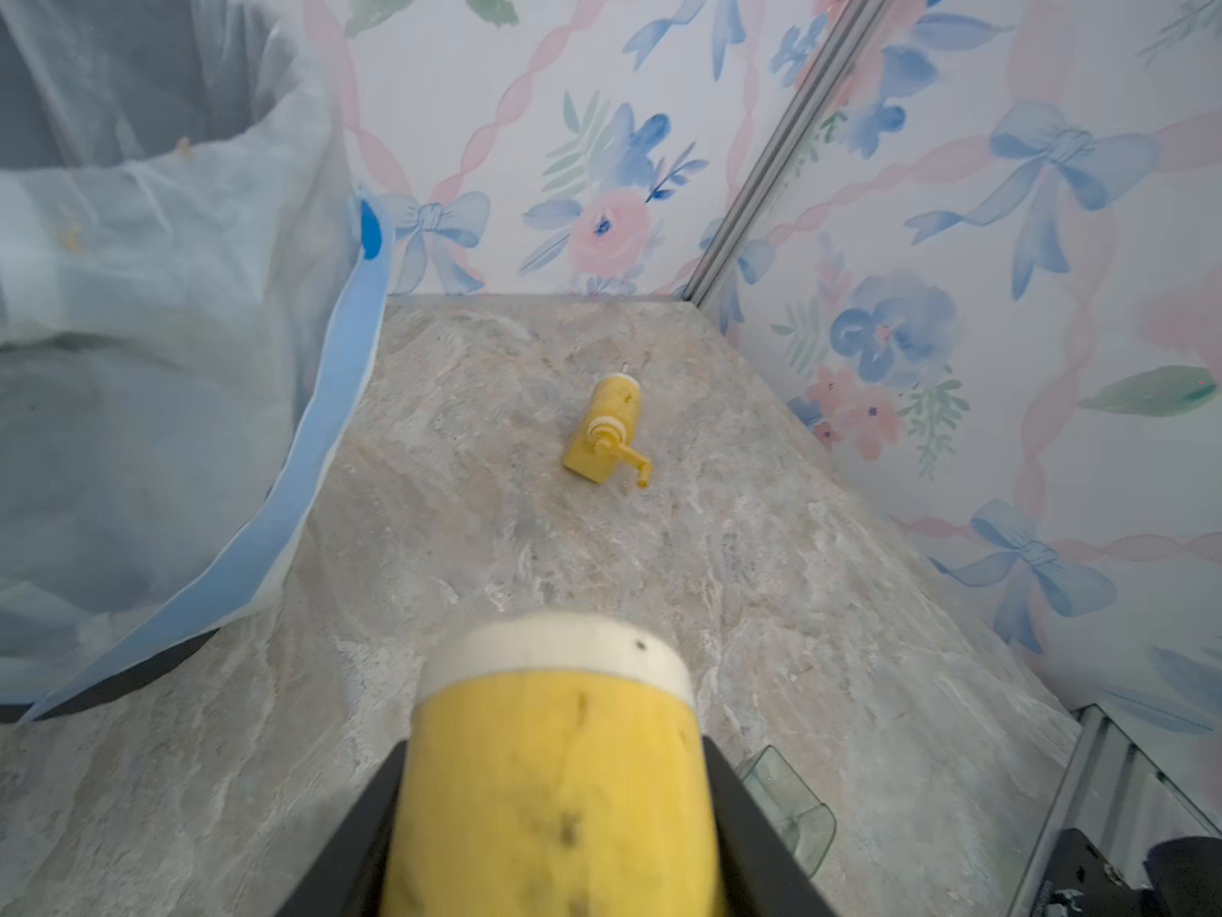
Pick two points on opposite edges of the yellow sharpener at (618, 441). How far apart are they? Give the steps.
Actual span ≈ 8.9 cm
Opposite edges: (600, 483), (640, 395)
Span in the image = √((640 - 600)² + (483 - 395)²) = 97 px
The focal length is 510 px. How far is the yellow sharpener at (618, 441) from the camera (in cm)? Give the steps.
Depth = focal length · actual span / span in the image = 510 · 8.9 / 97 = 46.8 cm
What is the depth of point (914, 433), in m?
0.69
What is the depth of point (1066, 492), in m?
0.57
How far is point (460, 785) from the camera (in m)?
0.07
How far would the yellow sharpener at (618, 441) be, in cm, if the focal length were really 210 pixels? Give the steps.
Depth = focal length · actual span / span in the image = 210 · 8.9 / 97 = 19.3 cm
